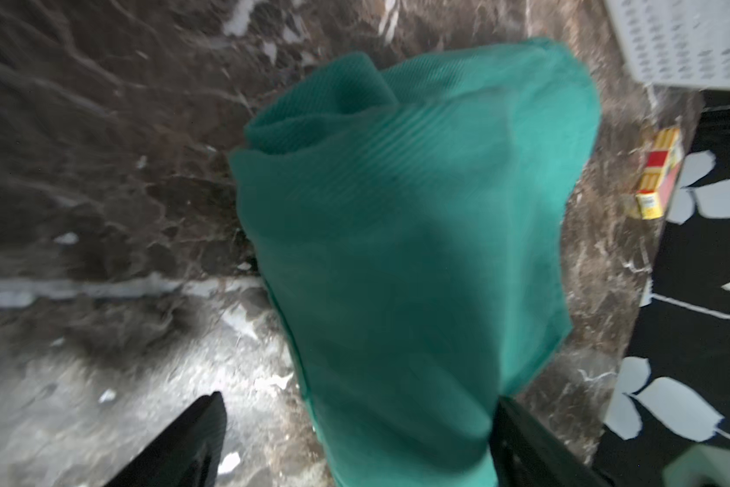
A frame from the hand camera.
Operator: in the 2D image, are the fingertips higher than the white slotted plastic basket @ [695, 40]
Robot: no
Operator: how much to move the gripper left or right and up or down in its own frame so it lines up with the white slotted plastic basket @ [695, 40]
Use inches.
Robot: right: 10.1 in / up: 4.7 in
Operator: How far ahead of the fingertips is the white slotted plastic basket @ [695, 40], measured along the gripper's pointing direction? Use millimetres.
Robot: 203 mm
